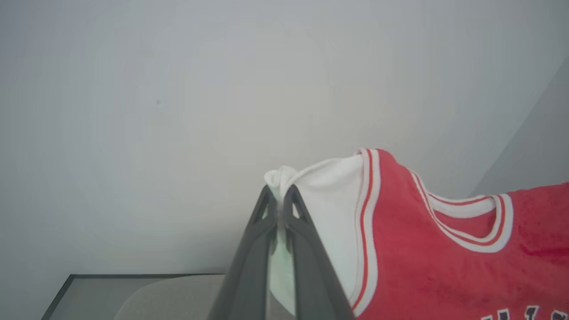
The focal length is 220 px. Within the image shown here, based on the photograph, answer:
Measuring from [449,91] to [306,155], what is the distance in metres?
0.290

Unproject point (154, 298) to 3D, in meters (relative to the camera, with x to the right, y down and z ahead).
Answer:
(-0.251, 0.281, 0.408)

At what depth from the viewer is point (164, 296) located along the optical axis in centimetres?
41.0

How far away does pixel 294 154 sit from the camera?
43.7 cm

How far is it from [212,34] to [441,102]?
41.5 centimetres

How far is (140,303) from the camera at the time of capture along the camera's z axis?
0.402 m

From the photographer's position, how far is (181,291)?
0.416 metres

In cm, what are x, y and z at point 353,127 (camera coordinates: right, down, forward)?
(13.1, -4.9, 41.3)

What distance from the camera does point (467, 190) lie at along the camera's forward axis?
1.723 ft

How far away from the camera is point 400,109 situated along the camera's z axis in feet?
1.309

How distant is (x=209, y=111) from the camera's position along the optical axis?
372 millimetres

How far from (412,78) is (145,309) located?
647 millimetres

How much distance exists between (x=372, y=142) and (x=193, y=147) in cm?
34.4

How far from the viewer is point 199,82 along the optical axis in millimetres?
344

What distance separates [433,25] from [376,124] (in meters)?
0.181

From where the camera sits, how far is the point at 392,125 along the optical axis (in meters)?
0.411

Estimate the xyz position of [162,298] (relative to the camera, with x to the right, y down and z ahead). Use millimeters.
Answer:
(-236, 280, 408)

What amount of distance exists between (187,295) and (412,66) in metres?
0.590
